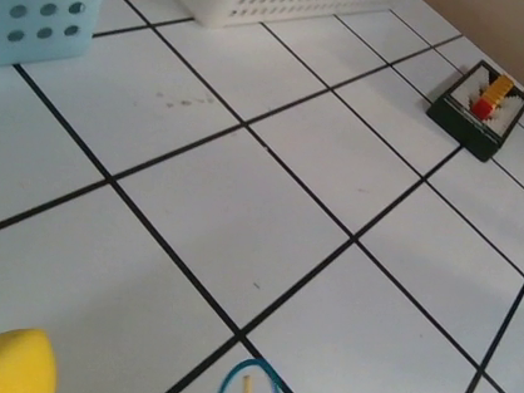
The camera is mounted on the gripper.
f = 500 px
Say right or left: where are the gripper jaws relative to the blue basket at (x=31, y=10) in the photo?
right
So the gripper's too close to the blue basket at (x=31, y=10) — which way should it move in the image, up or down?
down
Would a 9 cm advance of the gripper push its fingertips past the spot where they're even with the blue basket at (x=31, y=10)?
No
